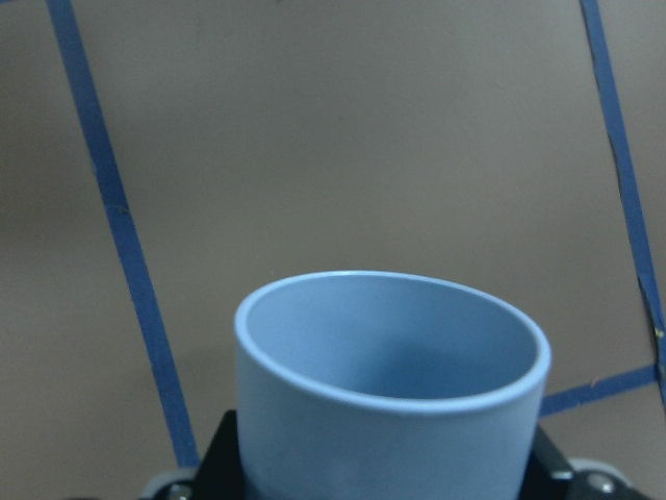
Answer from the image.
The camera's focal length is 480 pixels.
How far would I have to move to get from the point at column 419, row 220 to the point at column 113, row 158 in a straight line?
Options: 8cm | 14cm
14cm
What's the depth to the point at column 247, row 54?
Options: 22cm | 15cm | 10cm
22cm
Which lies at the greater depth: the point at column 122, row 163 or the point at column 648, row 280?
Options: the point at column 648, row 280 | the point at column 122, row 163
the point at column 648, row 280
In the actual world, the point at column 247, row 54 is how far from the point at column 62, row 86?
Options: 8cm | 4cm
8cm
